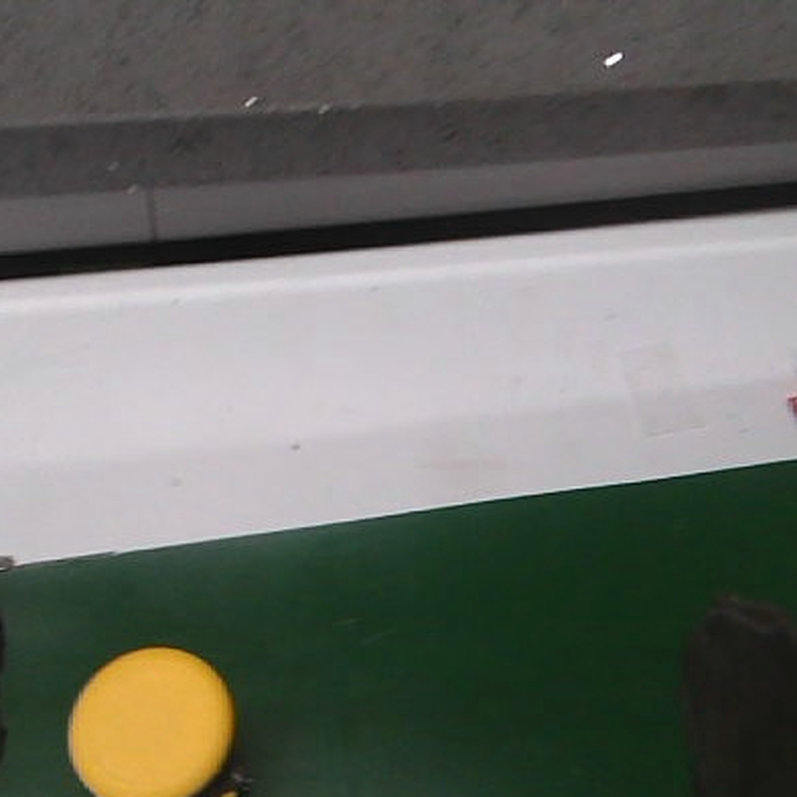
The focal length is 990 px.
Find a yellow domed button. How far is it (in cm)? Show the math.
Location: (153, 720)
Endpoints: (96, 674), (206, 784)
Size in pixels = √((206 − 96)² + (784 − 674)²) = 156 px
Actual size ≈ 3.9 cm
Distance = focal length × actual size ÷ size in pixels = 990 × 3.9 ÷ 156 = 24.8 cm
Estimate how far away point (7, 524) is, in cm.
40.5
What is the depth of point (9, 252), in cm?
47.0
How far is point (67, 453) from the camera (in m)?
0.425
